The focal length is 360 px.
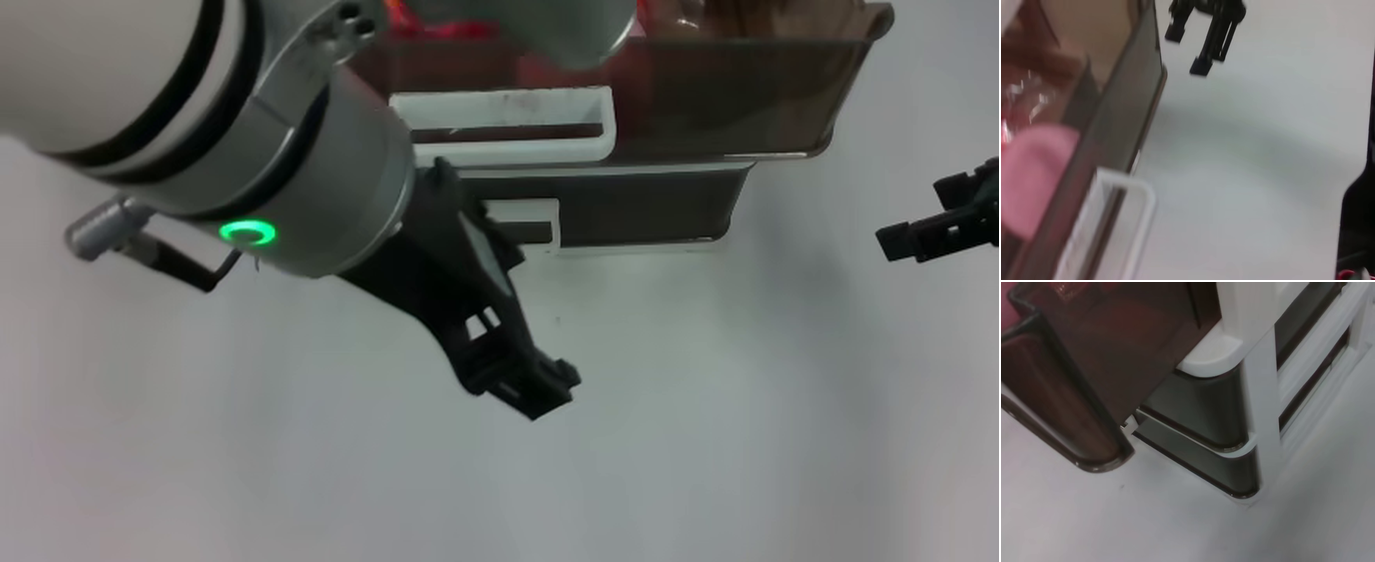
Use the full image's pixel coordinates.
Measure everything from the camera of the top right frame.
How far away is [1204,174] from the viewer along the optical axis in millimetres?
552

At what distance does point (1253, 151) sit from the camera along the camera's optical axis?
1.848 feet

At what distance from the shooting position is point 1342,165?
0.556 meters

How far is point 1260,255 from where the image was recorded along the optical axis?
508mm

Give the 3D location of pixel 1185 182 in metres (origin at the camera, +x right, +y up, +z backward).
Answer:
(-0.003, -0.059, -0.549)

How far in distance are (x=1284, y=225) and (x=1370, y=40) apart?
14.56 inches

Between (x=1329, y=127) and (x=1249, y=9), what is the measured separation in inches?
10.43

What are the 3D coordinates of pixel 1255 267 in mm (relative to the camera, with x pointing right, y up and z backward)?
(95, -172, -502)

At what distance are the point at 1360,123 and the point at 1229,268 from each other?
310 mm

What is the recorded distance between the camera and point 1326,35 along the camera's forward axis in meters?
0.638

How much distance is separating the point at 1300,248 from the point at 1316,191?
90 millimetres

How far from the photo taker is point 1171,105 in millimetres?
602

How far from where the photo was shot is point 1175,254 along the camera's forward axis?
1.676 ft

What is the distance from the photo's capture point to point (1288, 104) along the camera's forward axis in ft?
1.932
